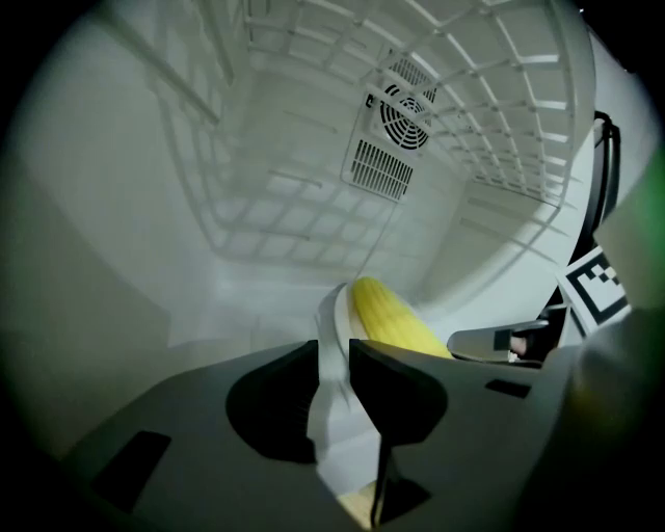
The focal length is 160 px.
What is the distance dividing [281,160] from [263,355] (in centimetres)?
16.8

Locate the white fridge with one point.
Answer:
(125, 260)

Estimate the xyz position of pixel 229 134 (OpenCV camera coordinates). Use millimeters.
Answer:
(-99, -125, 106)

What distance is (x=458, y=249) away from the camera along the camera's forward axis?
0.724 feet

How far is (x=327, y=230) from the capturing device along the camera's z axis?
19.1 cm

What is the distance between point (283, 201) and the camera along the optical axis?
158mm

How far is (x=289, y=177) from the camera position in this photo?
0.148 metres

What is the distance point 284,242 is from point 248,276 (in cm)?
6.0

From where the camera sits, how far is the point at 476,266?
0.194 meters

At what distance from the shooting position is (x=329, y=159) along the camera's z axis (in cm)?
15.1

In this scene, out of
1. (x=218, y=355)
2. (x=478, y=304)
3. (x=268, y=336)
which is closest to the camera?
(x=218, y=355)

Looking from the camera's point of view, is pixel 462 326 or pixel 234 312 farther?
pixel 462 326

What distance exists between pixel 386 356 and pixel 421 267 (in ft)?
0.780

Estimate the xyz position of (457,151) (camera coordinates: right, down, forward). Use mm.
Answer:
(175, -164, 158)

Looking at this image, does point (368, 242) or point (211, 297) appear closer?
point (211, 297)

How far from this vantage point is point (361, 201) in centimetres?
18.7

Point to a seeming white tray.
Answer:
[340,309]

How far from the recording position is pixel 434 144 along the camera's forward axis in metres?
0.167

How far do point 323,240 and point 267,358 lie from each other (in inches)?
5.99
